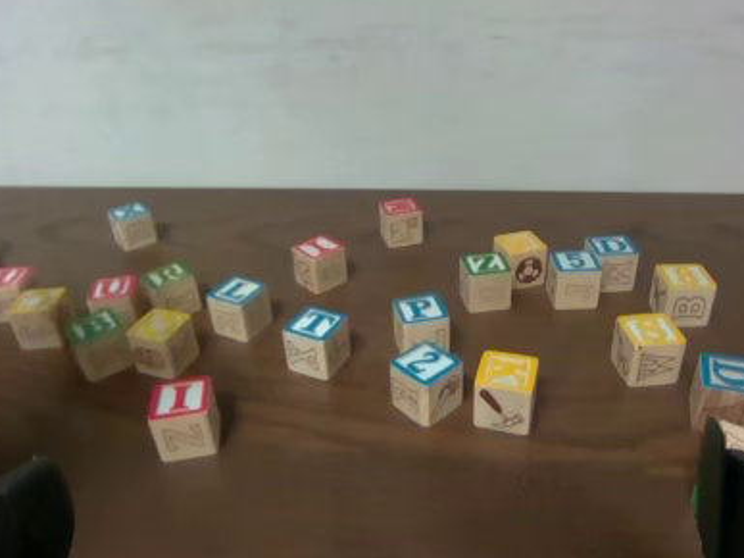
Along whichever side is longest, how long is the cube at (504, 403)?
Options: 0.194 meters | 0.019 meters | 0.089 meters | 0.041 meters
0.041 meters
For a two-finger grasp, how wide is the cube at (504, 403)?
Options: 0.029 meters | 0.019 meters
0.029 meters
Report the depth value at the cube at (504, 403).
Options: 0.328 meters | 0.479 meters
0.328 meters
